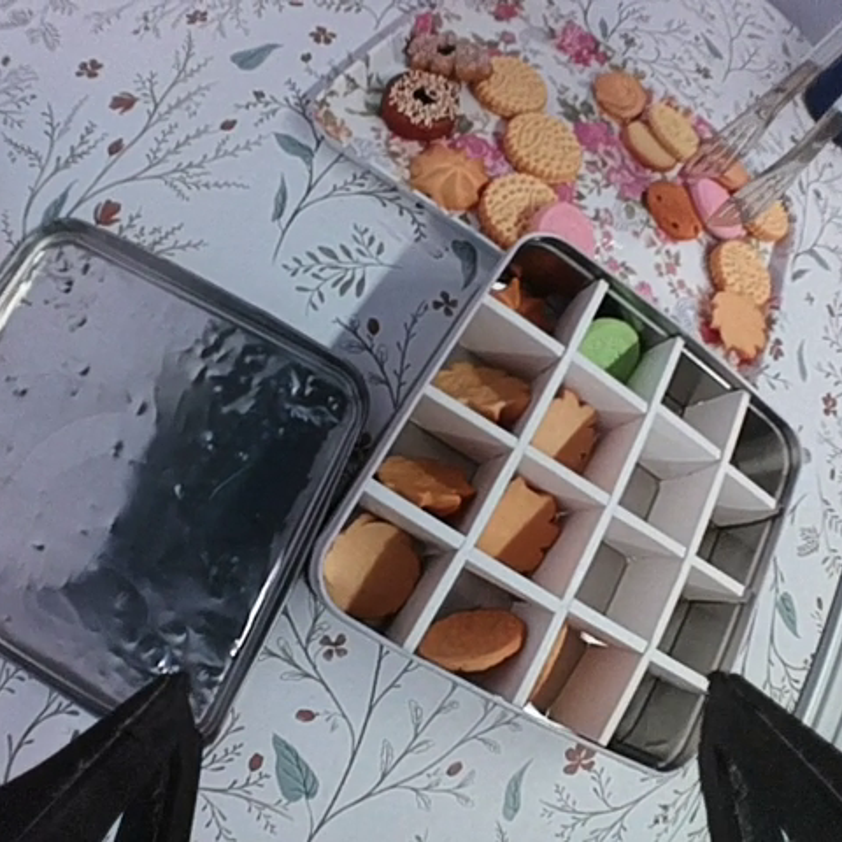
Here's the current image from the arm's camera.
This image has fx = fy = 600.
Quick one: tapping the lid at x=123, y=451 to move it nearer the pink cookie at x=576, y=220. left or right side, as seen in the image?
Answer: left
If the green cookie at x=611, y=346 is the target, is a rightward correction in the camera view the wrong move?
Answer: no
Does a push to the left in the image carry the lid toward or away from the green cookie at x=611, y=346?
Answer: away from
